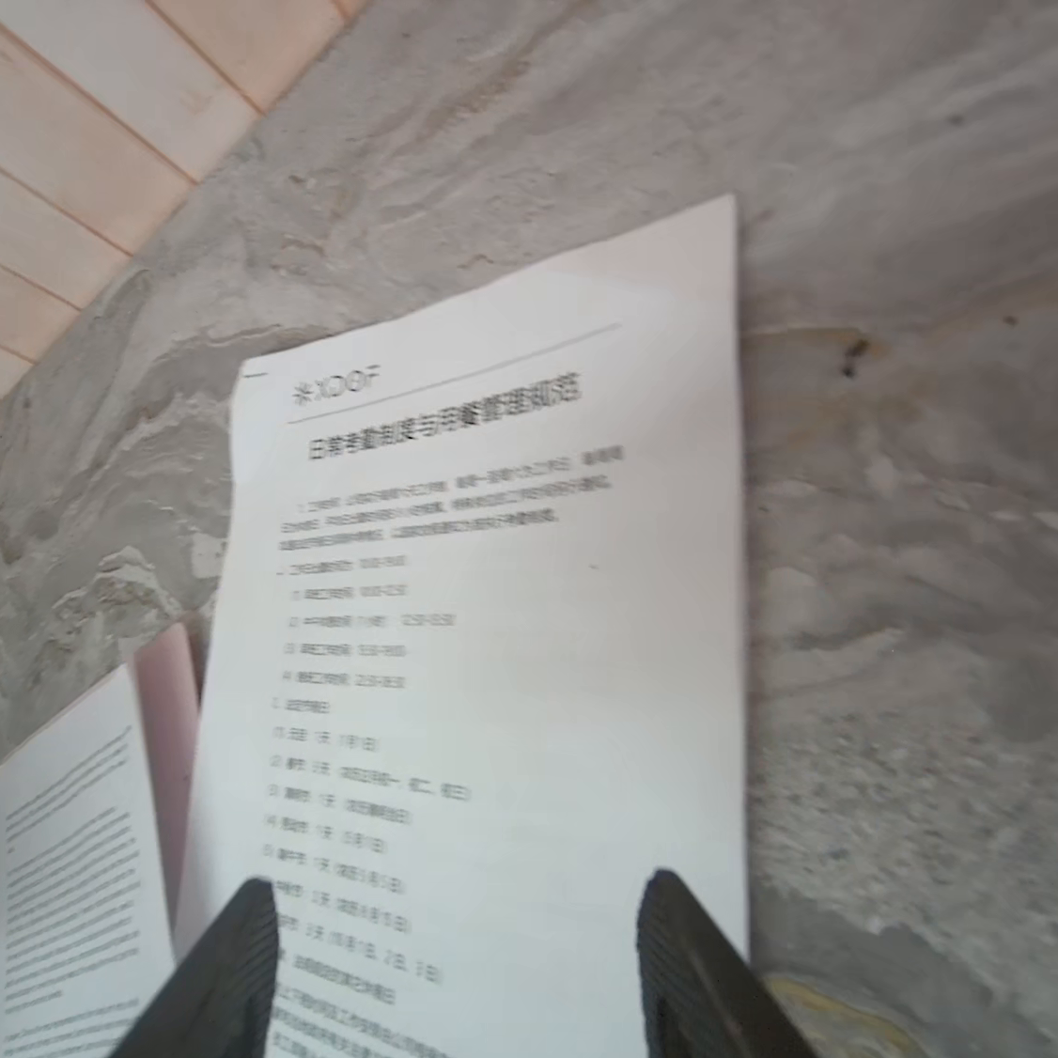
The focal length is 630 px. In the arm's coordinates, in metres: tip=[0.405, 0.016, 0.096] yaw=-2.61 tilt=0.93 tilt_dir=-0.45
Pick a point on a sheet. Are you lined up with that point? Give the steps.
Sheet: at (471, 738)
Going straight down, the gripper lands at: (635, 839)
Error right in the image ≈ -0.050 m
Error up in the image ≈ 0.024 m
Image right, in the arm's axes = (cos(yaw), sin(yaw)) = (cos(-2.61), sin(-2.61)) = (-0.862, -0.507)
Image up, in the arm's axes = (-sin(yaw), cos(yaw)) = (0.507, -0.862)
Move = error right × image right + error up × image up = -0.050 × (-0.862, -0.507) + 0.024 × (0.507, -0.862) = (0.055, 0.005) m
Goal = tip + move = (0.405, 0.016) + (0.055, 0.005) = (0.460, 0.021) m
Distance to move = √(0.055² + 0.005²) = 0.055 m
Lined up (within 0.02 m)? 0.055 ≥ 0.02, so no
